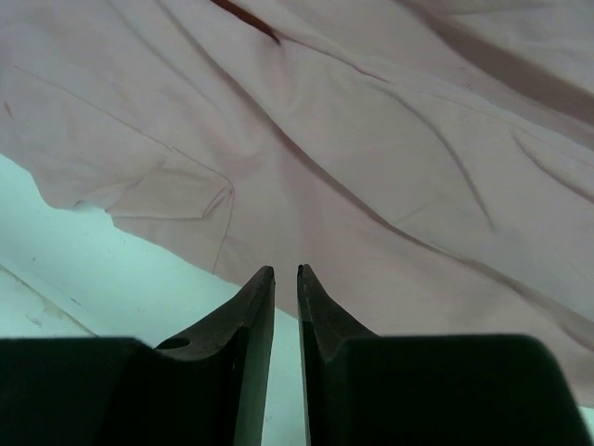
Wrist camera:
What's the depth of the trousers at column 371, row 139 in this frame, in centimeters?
20.4 centimeters, roughly.
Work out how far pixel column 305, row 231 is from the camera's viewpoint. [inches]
Pixel column 305, row 231 sits about 10.5 inches away.
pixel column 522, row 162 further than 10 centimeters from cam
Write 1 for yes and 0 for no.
1
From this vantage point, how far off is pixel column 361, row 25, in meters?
About 0.234 meters from the camera.
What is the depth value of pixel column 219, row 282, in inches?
That's 11.6 inches.
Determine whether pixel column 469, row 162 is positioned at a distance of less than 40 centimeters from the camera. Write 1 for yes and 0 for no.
1
